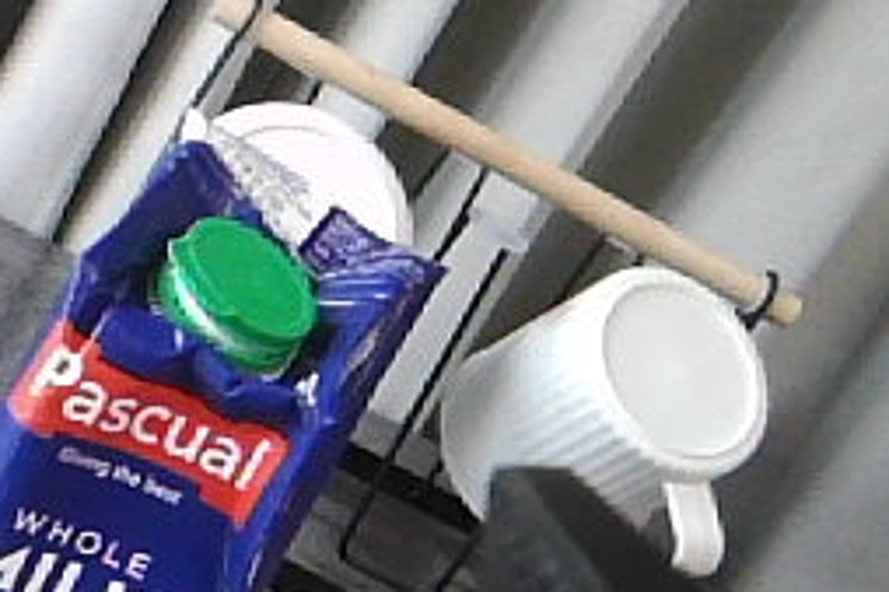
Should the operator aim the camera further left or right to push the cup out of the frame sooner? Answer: Left
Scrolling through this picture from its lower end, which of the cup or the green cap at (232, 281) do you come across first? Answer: The cup
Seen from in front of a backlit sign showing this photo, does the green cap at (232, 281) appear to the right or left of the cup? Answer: Left
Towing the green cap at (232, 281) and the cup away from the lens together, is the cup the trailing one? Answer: No
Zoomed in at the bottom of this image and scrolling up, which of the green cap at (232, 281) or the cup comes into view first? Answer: The cup
